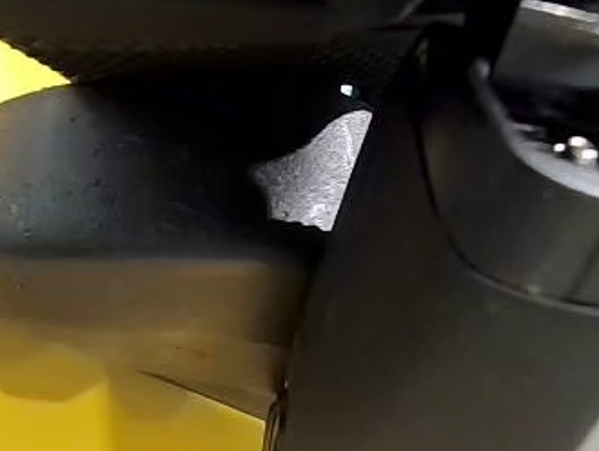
(1) For this image, determine the depth of pixel x=113, y=60.
Solution: about 8.1 cm
(2) is pixel x=578, y=77 nearer to camera compared to pixel x=309, y=368
True or false?
Solution: true
(3) How far away from the viewer does pixel x=44, y=319 sit?
Solution: about 9.5 cm
(4) If I'm looking through this camera, how far away is pixel x=225, y=184?
Solution: about 8.1 cm
(5) the depth at pixel x=175, y=46?
Solution: about 6.2 cm
(6) At what distance from the camera does pixel x=29, y=42 appear?
Solution: about 6.5 cm
(7) How far would I have to move to get from pixel x=175, y=46 to pixel x=44, y=319 in a straight line?
Solution: about 5.8 cm
